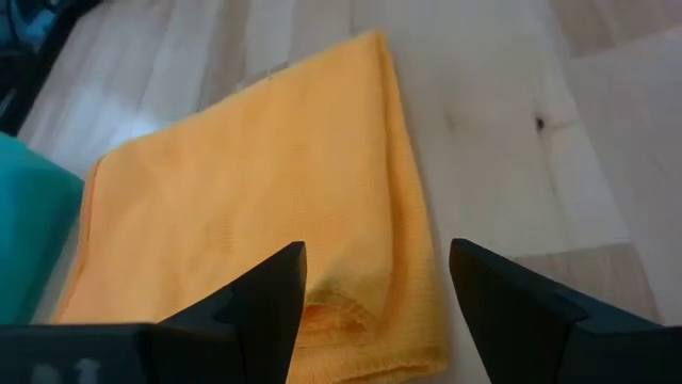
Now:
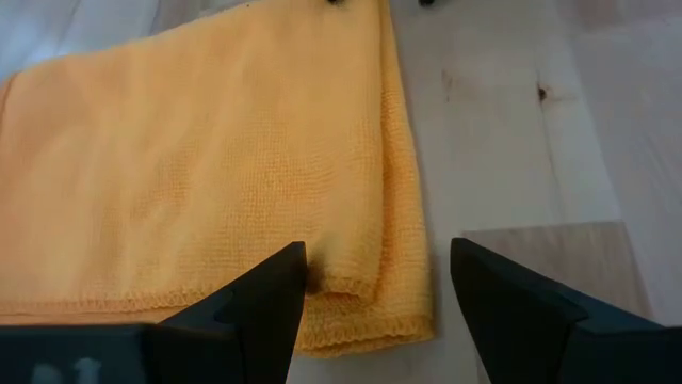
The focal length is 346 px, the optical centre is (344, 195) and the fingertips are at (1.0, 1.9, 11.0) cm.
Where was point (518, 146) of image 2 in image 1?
[518, 176]
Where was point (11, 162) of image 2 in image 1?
[99, 231]
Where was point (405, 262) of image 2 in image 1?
[417, 297]
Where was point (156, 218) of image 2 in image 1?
[206, 269]
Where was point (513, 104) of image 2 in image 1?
[512, 135]
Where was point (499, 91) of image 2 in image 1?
[498, 125]
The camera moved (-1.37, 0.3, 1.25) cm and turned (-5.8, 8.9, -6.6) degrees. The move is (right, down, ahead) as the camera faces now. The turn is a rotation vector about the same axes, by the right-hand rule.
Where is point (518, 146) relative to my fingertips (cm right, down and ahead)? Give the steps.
Same point in image 1: (518, 176)
Lens distortion: small
Corrected for the turn = (518, 176) rotated by (5.8, -8.9, 6.6) degrees = (459, 159)
Disparity in x = 459 − 518 = -59 px
Pixels from centre = 459 − 344 = 115 px
Depth = (focal length × move right − pixels from centre × move ahead) / disparity = (346 × (-1.37) − 115 × 1.25) / (-59) = (-474.02 − 143.75) / (-59) = -617.77 / (-59) = 10.5 cm
Right of the camera = (x − centre x) × depth / focal length = (518 − 344) × 10.5 / 346 = 5.3 cm
Down from the camera = (y − centre y) × depth / focal length = (146 − 195) × 10.5 / 346 = -1.5 cm
From the fingertips = (right, down, depth) − fingertips = (5.3, -1.5, 10.5) − (1.0, 1.9, 11.0) = (4.3, -3.4, -0.5) cm
Is that point where the fingertips would close? no
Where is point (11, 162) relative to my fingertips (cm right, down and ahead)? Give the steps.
Same point in image 1: (99, 231)
Lens distortion: small
Corrected for the turn = (99, 231) rotated by (5.8, -8.9, 6.6) degrees = (7, 163)
Disparity in x = 7 − 11 = -4 px, too small to triangulate
Estimated depth ≈ 17.2 cm
Right of the camera ≈ -16.8 cm
Down from the camera ≈ -1.7 cm
From the fingertips = (right, down, depth) − fingertips = (-16.8, -1.7, 17.2) − (1.0, 1.9, 11.0) = (-17.8, -3.6, 6.2) cm
Is that point where the fingertips would close? no
